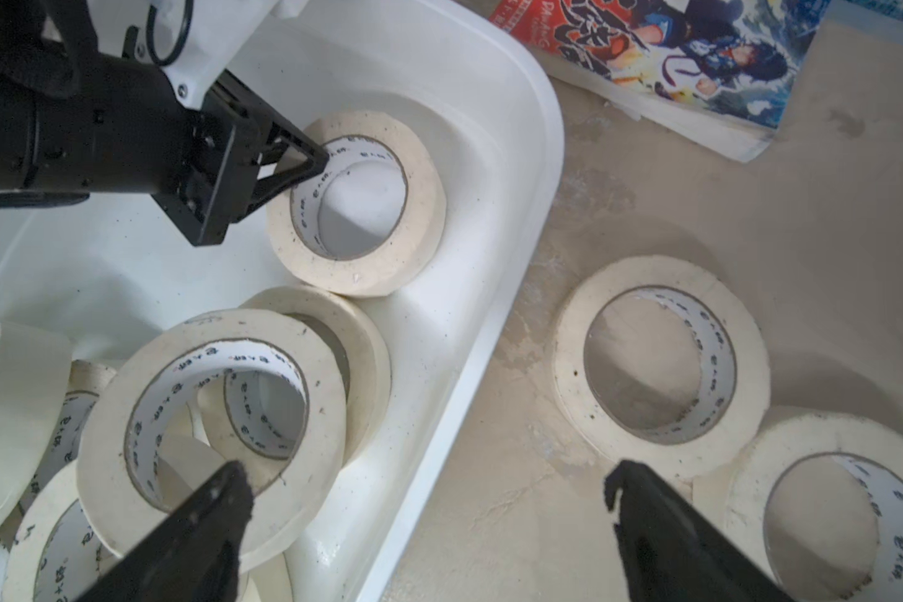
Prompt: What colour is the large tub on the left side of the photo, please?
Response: White

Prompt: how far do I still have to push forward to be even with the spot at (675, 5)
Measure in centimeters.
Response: 28.3 centimetres

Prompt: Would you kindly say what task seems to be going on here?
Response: Moving tape rolls into or out of a tub

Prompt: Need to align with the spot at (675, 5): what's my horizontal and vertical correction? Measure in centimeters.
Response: right: 17.2 centimetres, up: 10.2 centimetres

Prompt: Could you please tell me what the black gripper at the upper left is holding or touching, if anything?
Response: A roll of tape

